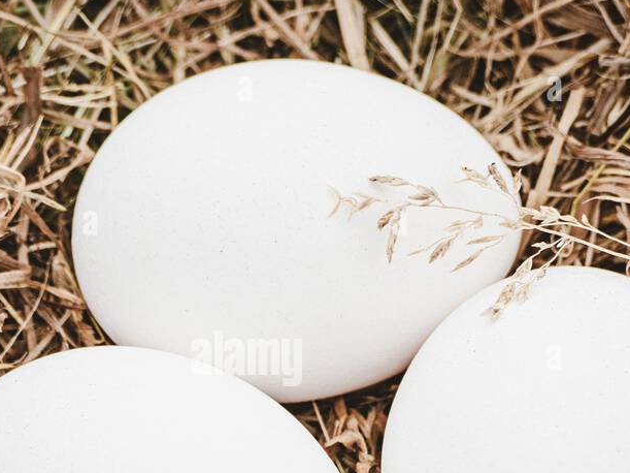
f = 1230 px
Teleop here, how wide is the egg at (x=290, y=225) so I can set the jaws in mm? 46 mm
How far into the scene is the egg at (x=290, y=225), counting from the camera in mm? 163 mm
